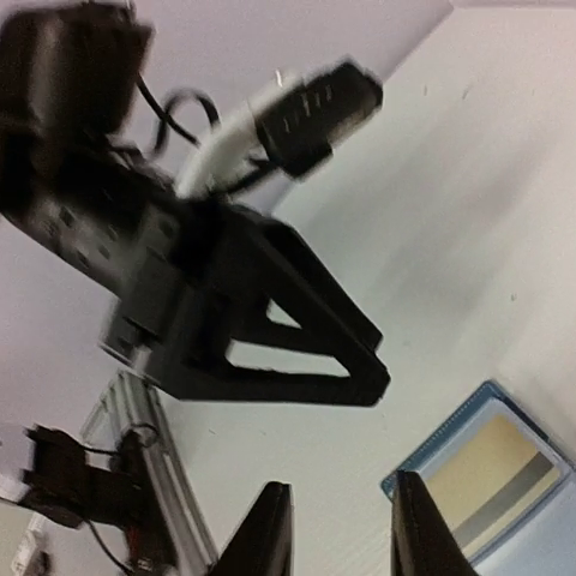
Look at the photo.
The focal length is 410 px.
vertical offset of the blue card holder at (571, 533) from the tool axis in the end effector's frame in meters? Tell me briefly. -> Just 0.113 m down.
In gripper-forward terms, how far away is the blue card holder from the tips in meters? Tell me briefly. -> Approximately 0.036 m.
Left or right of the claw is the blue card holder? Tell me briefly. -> Should be right.
